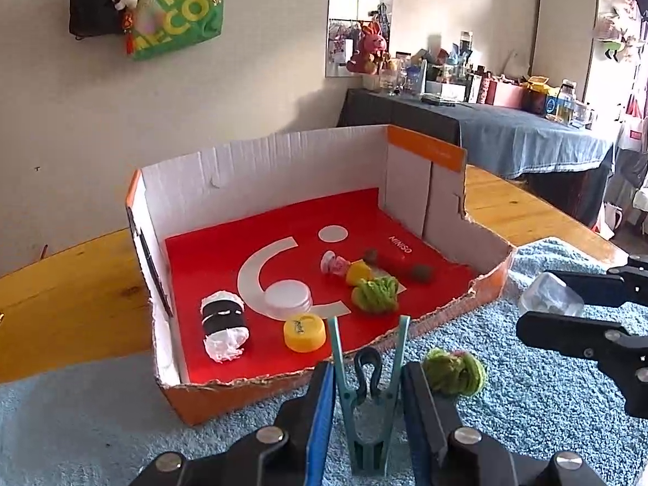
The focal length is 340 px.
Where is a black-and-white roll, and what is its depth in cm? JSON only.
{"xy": [223, 323], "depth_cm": 22.6}
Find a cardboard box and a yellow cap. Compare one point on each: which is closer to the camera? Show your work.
Cardboard box: at (234, 395), depth ~ 17.8 cm
Yellow cap: at (304, 331), depth ~ 23.4 cm
Compare the depths: 17.8 < 23.4
Closer: cardboard box
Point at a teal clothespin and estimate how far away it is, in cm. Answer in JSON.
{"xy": [367, 400], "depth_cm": 11.8}
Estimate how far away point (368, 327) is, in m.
0.26
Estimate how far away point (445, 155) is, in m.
0.30
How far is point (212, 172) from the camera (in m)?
0.30
